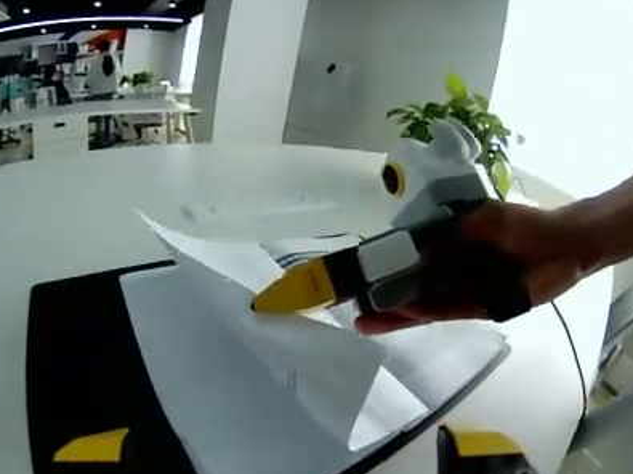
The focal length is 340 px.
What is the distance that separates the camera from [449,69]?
2.428m

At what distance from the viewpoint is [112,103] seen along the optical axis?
2.332m

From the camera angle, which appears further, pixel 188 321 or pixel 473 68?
pixel 473 68

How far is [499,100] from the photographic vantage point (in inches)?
86.18

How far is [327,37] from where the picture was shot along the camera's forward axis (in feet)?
10.606

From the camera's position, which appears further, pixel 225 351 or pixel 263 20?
pixel 263 20

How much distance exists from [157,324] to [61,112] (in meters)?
2.360

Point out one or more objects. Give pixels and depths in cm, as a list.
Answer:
- lifted page (250, 373): 25.5 cm

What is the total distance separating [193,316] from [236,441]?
0.141 metres

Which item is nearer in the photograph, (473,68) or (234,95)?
(473,68)

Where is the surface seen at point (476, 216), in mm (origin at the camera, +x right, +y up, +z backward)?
(103, 15, -201)

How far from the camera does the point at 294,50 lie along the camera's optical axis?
110.43 inches

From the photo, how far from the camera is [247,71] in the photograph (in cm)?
264.3

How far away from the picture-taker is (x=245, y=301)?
0.202 metres

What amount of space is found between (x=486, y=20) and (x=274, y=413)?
3043mm

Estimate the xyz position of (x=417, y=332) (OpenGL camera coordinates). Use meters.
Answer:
(0.110, -0.099, -0.342)

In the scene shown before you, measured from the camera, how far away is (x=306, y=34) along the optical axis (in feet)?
11.246

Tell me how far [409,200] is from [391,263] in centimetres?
6.7
